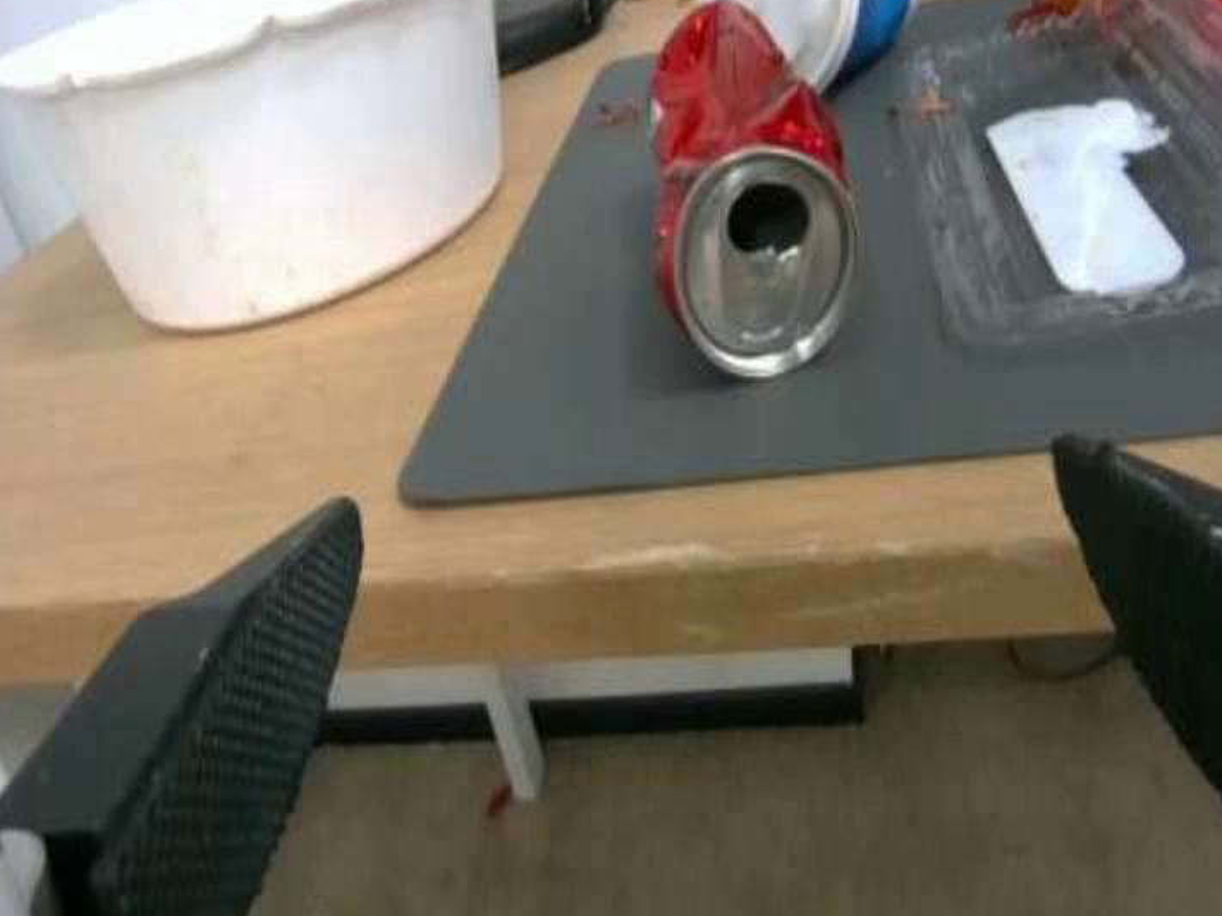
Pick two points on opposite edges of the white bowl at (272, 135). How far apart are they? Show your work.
True size ~ 18.7 cm
Edge pixels: (76, 204), (495, 59)
Size in the image = sqrt((495 - 76)**2 + (204 - 59)**2) = 443 px
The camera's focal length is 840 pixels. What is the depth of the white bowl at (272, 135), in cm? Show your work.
Distance = focal length * true size / size in the image = 840 * 18.7 / 443 = 35.5 cm
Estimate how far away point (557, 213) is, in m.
0.394
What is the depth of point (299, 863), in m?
1.125
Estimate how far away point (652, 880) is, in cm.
101.0
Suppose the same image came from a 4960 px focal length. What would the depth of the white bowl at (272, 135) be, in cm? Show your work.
Distance = focal length * true size / size in the image = 4960 * 18.7 / 443 = 209.4 cm
